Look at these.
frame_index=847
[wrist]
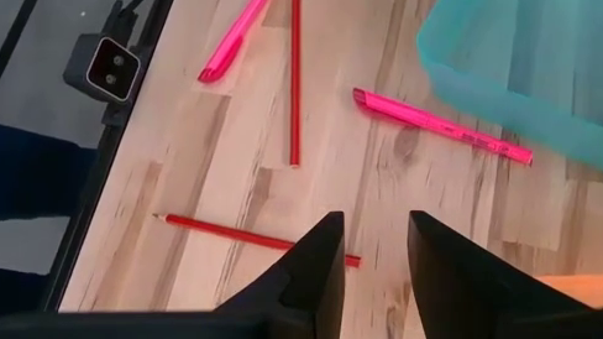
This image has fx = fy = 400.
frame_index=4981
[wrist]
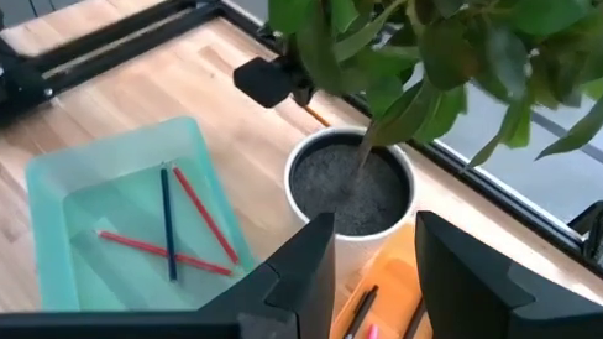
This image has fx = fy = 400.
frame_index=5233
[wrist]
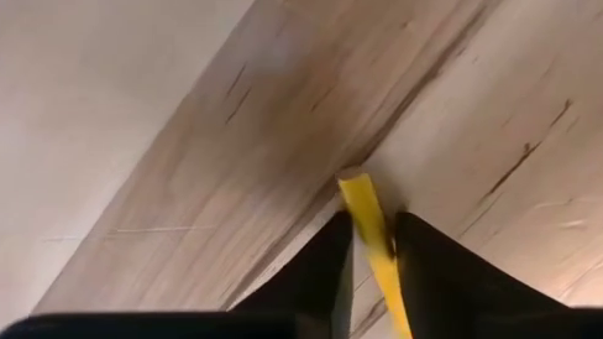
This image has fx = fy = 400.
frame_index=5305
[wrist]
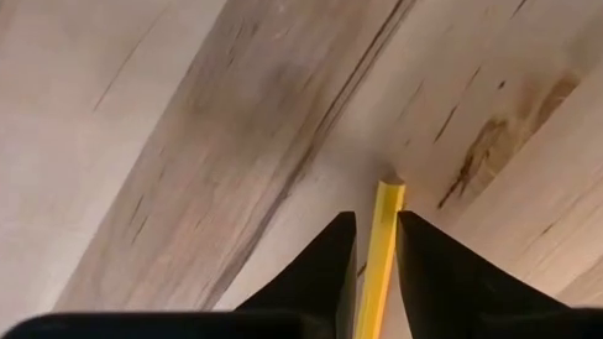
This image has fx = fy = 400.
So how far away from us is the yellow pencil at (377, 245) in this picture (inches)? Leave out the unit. 4.8
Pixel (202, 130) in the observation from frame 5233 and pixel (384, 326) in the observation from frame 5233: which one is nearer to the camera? pixel (202, 130) in the observation from frame 5233
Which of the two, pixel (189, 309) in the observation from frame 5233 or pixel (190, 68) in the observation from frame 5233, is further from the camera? pixel (189, 309) in the observation from frame 5233
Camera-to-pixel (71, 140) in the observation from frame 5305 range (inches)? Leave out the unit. 5.0
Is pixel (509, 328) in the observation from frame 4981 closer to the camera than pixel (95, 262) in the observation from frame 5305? yes
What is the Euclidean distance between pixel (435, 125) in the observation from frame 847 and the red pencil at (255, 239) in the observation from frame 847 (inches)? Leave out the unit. 6.3
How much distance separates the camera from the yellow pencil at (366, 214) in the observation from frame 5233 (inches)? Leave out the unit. 4.0
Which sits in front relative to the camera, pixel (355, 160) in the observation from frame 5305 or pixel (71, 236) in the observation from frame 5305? pixel (355, 160) in the observation from frame 5305
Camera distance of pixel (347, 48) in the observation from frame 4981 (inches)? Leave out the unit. 6.3
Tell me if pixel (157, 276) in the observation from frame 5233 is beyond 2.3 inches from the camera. yes
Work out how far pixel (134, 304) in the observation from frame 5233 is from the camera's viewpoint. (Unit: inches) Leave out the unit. 5.0
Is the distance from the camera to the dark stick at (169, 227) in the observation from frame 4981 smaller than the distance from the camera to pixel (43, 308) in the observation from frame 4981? no
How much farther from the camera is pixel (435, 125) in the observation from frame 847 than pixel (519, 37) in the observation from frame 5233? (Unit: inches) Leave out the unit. 7.8
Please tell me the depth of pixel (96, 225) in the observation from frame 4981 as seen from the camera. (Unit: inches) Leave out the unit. 19.9
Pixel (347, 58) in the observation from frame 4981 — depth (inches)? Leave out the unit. 6.6
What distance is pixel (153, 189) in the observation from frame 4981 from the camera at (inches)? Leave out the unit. 21.1
